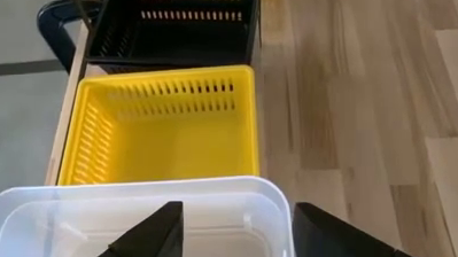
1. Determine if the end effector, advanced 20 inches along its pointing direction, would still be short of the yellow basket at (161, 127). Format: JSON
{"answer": false}
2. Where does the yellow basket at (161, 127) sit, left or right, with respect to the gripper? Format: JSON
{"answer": "left"}
